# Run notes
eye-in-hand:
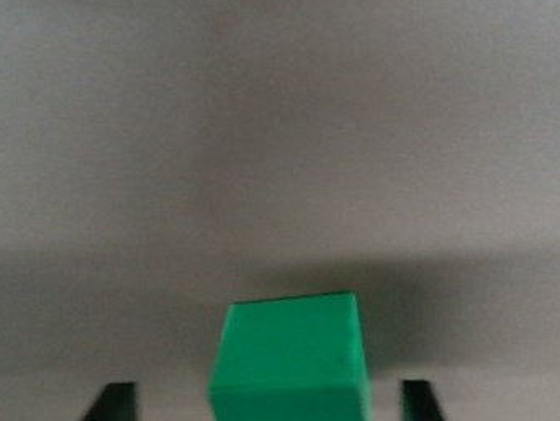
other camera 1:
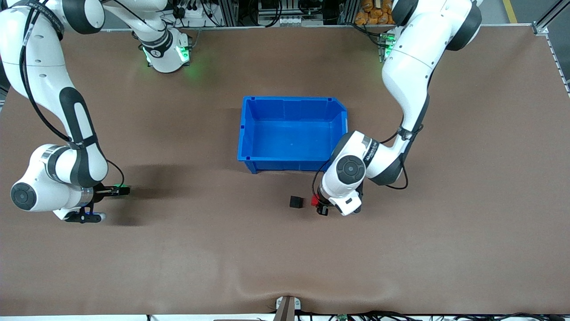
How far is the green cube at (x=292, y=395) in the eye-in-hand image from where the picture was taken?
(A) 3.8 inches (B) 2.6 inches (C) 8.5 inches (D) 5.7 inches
D
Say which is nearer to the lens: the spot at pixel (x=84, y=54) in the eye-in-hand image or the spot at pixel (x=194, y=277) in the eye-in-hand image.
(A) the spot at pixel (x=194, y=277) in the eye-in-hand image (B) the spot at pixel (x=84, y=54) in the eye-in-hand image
B
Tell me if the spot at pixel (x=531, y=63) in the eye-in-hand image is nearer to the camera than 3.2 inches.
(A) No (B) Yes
A
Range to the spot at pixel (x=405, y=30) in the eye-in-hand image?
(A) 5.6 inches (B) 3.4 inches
A
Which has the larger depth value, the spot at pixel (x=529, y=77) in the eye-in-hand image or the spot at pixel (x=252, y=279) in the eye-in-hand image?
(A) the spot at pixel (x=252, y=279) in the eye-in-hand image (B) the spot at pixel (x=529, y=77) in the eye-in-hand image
A
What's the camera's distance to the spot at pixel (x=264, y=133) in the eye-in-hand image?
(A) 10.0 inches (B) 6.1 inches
B
